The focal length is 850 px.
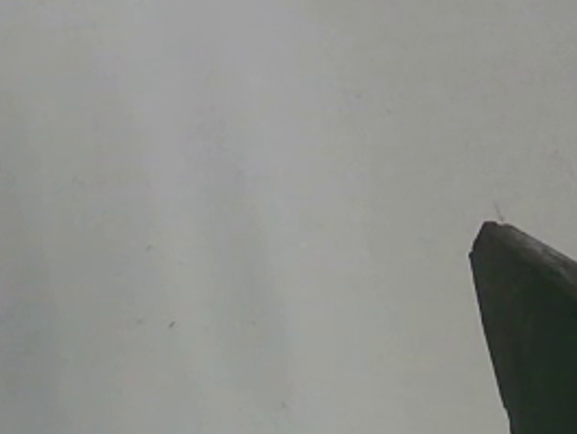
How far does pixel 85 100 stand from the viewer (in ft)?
1.203

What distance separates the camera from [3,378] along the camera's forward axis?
341mm

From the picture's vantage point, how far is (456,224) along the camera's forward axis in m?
0.380

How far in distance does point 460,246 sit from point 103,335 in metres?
0.158

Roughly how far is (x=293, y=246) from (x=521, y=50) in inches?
5.70

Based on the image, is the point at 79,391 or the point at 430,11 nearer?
the point at 79,391

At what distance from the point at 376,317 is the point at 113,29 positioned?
17.2cm

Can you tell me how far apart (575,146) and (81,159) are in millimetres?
224

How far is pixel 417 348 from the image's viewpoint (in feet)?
1.204

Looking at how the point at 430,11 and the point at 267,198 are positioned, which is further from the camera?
the point at 430,11

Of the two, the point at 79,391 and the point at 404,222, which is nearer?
the point at 79,391

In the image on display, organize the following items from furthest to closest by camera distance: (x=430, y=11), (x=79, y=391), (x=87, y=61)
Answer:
(x=430, y=11) > (x=87, y=61) > (x=79, y=391)

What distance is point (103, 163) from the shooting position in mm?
363

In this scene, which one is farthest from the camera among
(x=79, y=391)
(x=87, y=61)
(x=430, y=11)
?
(x=430, y=11)

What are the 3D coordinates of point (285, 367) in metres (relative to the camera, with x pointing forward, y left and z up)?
(0.358, 0.002, -0.061)

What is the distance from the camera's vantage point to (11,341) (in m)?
0.344

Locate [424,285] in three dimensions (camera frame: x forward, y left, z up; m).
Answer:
(0.373, -0.058, -0.029)

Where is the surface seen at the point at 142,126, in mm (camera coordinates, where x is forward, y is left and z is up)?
(368, 65, 40)

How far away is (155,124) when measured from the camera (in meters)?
0.369

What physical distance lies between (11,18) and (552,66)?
0.825 ft

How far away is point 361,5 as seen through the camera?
0.394m

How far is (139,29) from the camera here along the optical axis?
0.376 meters

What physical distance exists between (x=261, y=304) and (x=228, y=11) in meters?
0.134
